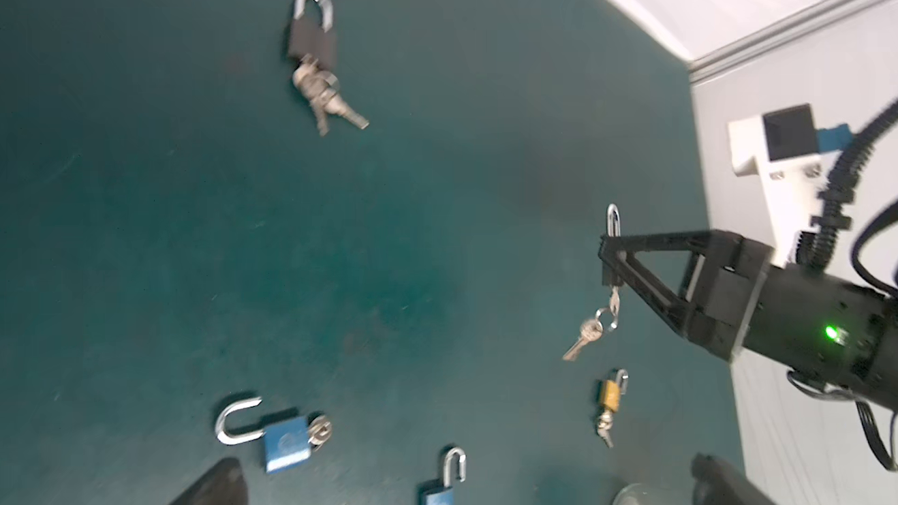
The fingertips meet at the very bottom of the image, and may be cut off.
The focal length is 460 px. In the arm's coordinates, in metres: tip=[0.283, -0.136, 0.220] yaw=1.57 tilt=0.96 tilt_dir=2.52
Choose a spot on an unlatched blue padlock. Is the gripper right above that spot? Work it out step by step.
Unlatched blue padlock: at (437, 502)
Going straight down, the gripper lands at: (209, 411)
Gap right in the image ≈ 0.150 m
Gap up in the image ≈ -0.065 m
Image right, in the arm's axes = (cos(yaw), sin(yaw)) = (cos(1.57), sin(1.57)) = (0.001, 1.000)
Image up, in the arm's axes = (-sin(yaw), cos(yaw)) = (-1.000, 0.001)
Move = gap right * image right + gap up * image up = 0.150 * (0.001, 1.000) + (-0.065) * (-1.000, 0.001) = (0.065, 0.150) m
Goal = tip + move = (0.283, -0.136) + (0.065, 0.150) = (0.348, 0.014) m
Distance to move = sqrt(0.065^2 + 0.150^2) = 0.163 m
Lined up (within 0.02 m)? 0.163 >= 0.02, so no
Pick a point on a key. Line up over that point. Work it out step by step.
Key: at (591, 329)
Going straight down, the gripper lands at: (209, 411)
Gap right in the image ≈ 0.347 m
Gap up in the image ≈ 0.053 m
Image right, in the arm's axes = (cos(yaw), sin(yaw)) = (cos(1.57), sin(1.57)) = (0.001, 1.000)
Image up, in the arm's axes = (-sin(yaw), cos(yaw)) = (-1.000, 0.001)
Move = gap right * image right + gap up * image up = 0.347 * (0.001, 1.000) + 0.053 * (-1.000, 0.001) = (-0.053, 0.347) m
Goal = tip + move = (0.283, -0.136) + (-0.053, 0.347) = (0.230, 0.211) m
Distance to move = sqrt((-0.053)^2 + 0.347^2) = 0.351 m
Lined up to begin with (within 0.02 m)? 0.351 >= 0.02, so no
